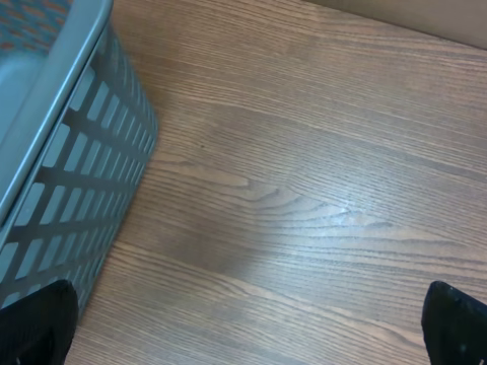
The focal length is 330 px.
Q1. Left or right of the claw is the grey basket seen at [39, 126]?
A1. left

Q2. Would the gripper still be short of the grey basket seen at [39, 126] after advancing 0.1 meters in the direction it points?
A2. No.

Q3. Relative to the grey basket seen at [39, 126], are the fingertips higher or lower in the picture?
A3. Lower.

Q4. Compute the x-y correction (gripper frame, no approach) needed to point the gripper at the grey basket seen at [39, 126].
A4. 0.095 meters left, 0.029 meters up.

